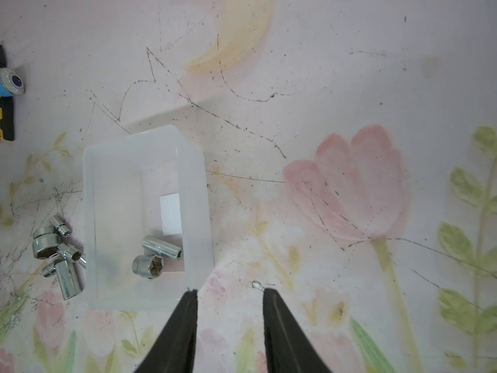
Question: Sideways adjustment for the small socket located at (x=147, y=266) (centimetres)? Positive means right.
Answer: -9.1

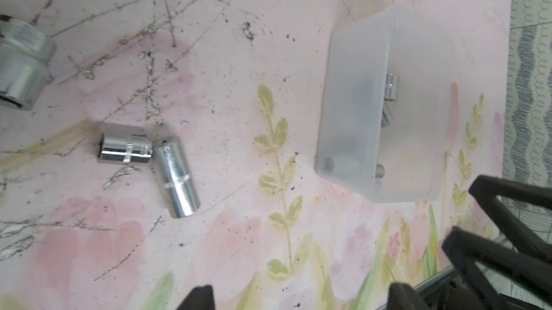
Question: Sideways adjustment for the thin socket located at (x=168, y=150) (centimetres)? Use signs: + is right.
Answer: -7.9

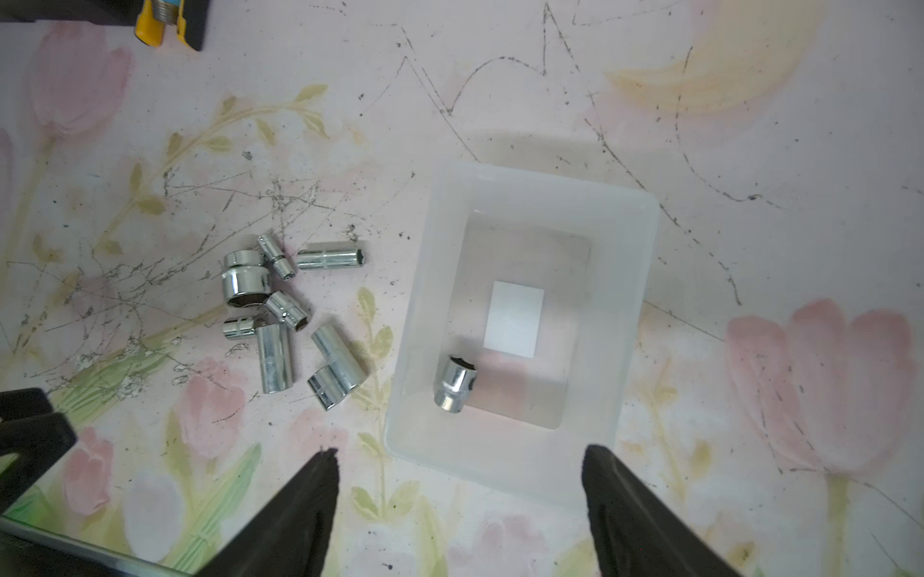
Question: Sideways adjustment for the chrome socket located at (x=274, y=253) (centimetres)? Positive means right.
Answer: -14.2

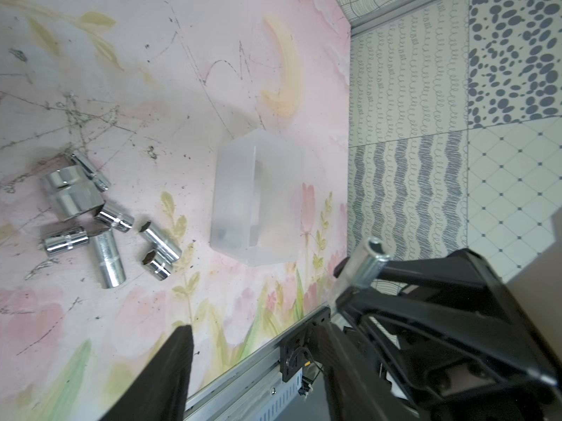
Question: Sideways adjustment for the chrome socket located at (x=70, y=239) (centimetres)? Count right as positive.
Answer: -14.2

